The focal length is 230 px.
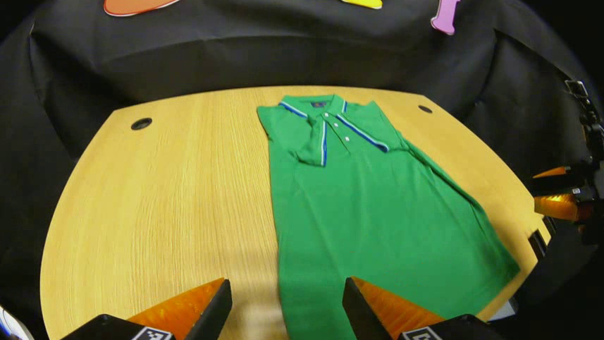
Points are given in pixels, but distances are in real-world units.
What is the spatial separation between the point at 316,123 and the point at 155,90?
459 millimetres

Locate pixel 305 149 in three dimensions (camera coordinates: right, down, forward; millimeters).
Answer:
(6, -36, 357)

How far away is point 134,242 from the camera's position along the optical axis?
0.662 feet

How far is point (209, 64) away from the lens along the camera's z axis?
1.657 ft

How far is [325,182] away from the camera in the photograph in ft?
1.026

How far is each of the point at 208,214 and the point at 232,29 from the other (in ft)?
1.700

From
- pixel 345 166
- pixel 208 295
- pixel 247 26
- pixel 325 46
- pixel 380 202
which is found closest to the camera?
pixel 208 295

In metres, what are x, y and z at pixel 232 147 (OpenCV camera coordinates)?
(-0.114, -0.045, 0.360)

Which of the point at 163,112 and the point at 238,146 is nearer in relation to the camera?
the point at 238,146

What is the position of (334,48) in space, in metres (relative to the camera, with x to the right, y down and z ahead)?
(0.098, -0.407, 0.568)

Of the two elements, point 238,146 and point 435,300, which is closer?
point 435,300

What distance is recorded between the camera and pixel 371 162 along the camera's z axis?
1.189 feet

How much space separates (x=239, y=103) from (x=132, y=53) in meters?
0.358

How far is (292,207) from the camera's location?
0.896ft

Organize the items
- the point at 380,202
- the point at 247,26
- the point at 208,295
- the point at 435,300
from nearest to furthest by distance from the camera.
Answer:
the point at 208,295
the point at 435,300
the point at 380,202
the point at 247,26

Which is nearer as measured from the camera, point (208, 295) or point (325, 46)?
point (208, 295)

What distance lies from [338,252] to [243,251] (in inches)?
4.11

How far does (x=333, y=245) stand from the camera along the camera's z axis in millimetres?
236

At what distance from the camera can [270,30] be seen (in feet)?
1.586

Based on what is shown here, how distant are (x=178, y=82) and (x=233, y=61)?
0.161 metres

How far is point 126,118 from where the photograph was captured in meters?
0.448

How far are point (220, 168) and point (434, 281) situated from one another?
13.29 inches

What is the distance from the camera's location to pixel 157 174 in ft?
0.963
